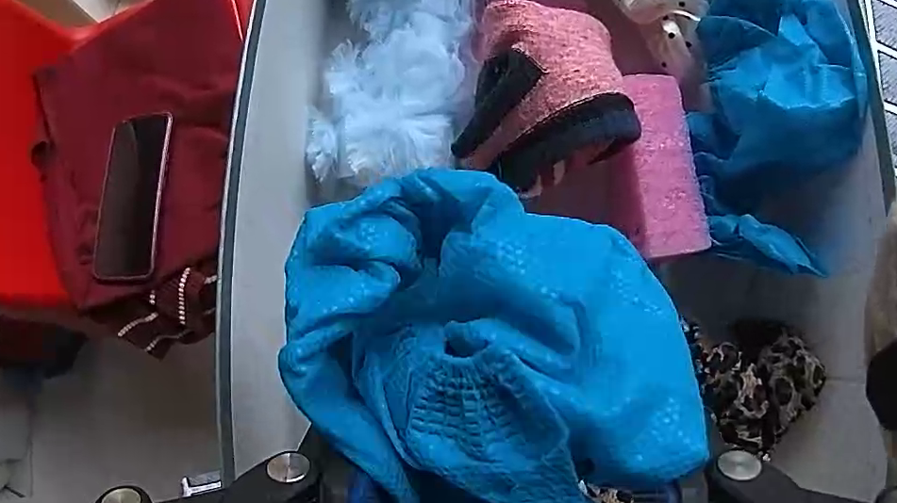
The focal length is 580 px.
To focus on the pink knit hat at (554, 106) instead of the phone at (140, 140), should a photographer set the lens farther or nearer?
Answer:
nearer
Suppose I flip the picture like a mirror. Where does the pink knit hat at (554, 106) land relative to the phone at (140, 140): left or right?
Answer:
left
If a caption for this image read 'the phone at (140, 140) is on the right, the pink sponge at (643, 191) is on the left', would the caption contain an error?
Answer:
yes
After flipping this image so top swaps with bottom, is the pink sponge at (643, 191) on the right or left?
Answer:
right
